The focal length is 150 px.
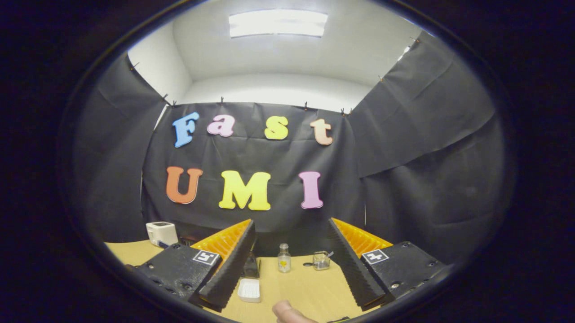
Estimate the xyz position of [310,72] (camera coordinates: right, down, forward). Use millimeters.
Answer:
(419, -1984, 2186)

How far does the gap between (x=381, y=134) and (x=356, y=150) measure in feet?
1.08

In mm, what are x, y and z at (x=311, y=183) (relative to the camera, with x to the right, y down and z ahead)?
(162, 155, 1017)

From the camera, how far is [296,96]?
75.94 inches

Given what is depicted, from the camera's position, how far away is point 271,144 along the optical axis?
3.613ft

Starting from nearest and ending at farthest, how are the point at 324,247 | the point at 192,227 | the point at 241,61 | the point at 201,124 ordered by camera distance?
the point at 192,227 → the point at 324,247 → the point at 201,124 → the point at 241,61

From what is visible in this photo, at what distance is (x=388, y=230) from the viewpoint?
65.7 centimetres

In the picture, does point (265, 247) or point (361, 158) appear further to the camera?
point (361, 158)

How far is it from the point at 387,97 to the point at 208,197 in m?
1.53

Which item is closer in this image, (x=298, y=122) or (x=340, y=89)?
(x=298, y=122)

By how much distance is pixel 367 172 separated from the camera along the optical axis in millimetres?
991

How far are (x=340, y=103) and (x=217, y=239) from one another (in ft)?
7.92

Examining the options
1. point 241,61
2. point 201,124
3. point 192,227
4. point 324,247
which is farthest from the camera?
point 241,61

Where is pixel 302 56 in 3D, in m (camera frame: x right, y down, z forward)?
(0.233, -2.118, 1.795)

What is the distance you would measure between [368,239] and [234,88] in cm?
250.5

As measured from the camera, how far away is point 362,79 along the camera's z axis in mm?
2200

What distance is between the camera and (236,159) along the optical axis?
1008 mm

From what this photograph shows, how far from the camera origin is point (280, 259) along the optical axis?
517mm

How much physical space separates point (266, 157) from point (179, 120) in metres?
0.93

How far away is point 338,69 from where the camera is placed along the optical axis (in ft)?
6.72

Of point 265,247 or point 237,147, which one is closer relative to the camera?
point 265,247

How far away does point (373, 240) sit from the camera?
8.4cm

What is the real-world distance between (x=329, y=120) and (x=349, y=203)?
885 millimetres
